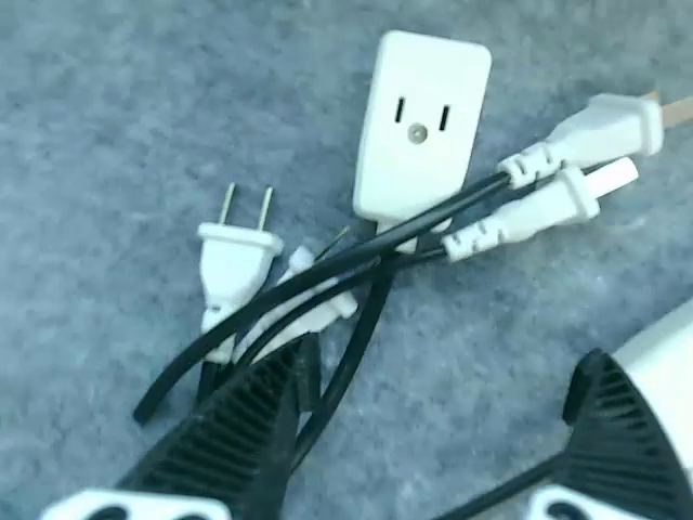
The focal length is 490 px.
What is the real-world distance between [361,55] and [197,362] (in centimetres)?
10.5

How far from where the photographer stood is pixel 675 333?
0.129 meters

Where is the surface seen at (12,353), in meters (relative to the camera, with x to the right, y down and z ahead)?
(-0.112, 0.030, 0.159)

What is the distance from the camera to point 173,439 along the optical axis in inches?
3.45

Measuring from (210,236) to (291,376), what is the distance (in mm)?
59

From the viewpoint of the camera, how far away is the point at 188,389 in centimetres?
15.3

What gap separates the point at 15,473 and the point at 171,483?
0.380ft

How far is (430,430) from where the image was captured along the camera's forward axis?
144mm

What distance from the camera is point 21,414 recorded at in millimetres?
157

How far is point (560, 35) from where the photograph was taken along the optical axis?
0.146m

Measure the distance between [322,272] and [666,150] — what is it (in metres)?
0.105

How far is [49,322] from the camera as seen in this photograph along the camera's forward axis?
0.519 ft

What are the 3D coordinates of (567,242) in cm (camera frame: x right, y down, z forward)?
(6.1, -0.5, 14.3)

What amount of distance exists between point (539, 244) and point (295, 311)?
7.4cm

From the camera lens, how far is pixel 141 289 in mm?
156

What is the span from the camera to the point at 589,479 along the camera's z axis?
80 millimetres

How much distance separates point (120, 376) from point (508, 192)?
5.21 inches

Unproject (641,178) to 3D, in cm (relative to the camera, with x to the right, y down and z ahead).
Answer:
(8.2, -2.4, 14.1)
